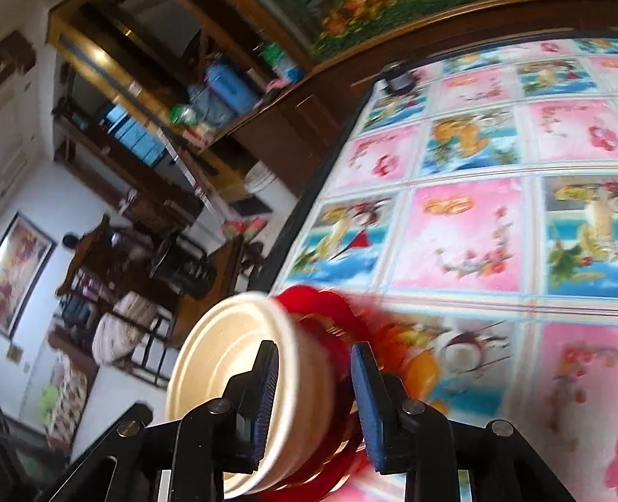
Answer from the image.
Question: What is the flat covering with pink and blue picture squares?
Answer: It is a patterned tablecloth.

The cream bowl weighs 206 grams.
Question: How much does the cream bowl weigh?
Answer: The cream bowl weighs 206 grams.

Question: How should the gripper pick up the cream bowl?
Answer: Grip it gently by the rim and lift it slowly, keeping it steady.

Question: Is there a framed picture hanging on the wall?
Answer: Yes, there is.

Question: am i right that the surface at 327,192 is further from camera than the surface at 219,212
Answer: no

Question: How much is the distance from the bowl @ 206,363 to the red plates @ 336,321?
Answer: about 0.12 m

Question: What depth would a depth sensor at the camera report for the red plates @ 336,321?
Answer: about 0.23 m

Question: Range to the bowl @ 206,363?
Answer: about 0.23 m

